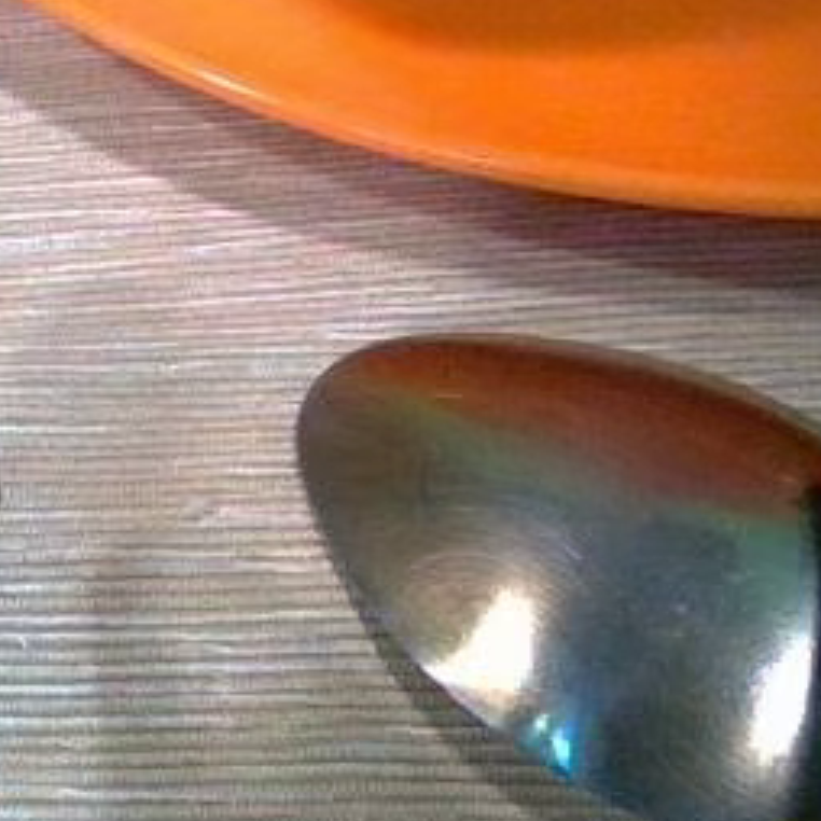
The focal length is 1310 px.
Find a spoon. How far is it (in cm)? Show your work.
Position in the image: (596, 538)
Edges: (546, 764), (715, 383)
Size in the image = sqrt((715 - 546)^2 + (764 - 383)^2) = 417 px
Real size: about 3.6 cm
Depth = focal length * real size / size in the image = 1310 * 3.6 / 417 = 11.3 cm
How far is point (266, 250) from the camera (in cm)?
14.0
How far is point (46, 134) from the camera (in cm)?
15.4
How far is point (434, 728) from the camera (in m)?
0.11
